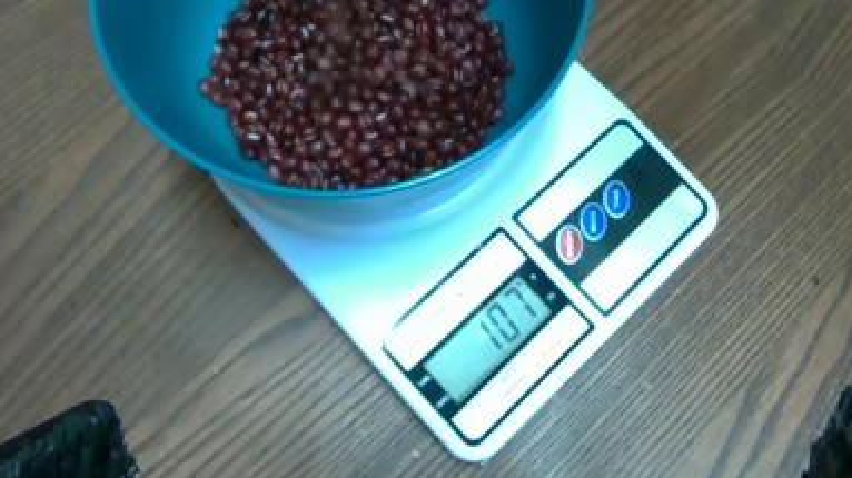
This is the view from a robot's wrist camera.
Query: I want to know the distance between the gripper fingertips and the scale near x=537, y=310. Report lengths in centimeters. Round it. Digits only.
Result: 20
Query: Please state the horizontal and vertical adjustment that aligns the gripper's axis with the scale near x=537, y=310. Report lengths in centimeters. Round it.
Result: right by 2; down by 10
